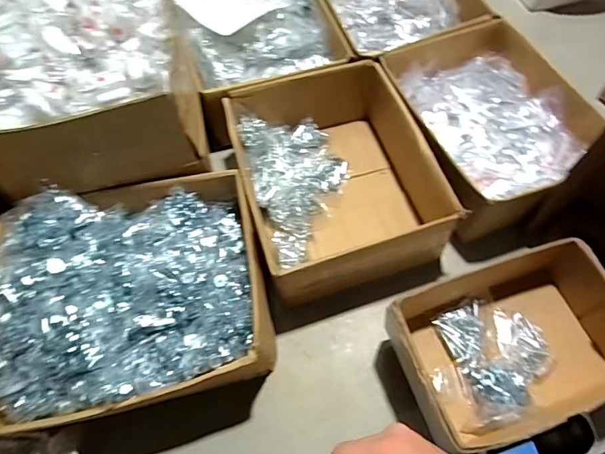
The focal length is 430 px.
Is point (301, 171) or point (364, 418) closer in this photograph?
point (364, 418)

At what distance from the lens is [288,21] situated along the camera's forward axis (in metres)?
0.77

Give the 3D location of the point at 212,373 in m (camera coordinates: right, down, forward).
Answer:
(-0.097, 0.158, 0.484)

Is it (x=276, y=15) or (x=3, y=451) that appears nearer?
(x=3, y=451)

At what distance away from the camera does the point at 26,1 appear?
0.56 m

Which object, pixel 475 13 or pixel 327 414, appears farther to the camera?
pixel 475 13

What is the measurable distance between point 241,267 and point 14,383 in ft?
0.88

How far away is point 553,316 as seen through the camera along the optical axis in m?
0.55

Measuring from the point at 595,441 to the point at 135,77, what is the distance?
2.296 ft

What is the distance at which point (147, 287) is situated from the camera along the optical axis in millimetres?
523

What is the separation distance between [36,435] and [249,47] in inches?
25.17

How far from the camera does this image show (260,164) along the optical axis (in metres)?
0.67

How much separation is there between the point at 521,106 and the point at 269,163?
0.43 metres

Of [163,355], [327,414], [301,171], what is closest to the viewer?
[163,355]

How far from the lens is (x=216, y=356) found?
0.49m

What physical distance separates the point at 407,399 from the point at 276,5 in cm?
66.9

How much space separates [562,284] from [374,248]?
0.26m

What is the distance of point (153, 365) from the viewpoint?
0.51 metres

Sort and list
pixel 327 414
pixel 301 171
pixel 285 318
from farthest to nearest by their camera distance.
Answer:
pixel 301 171
pixel 285 318
pixel 327 414

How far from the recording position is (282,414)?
573 millimetres

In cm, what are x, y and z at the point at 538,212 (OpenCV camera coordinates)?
(33.8, -2.1, 59.6)

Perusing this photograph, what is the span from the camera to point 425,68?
742mm

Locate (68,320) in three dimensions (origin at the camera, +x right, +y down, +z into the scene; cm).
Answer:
(-25.1, 10.0, 49.0)
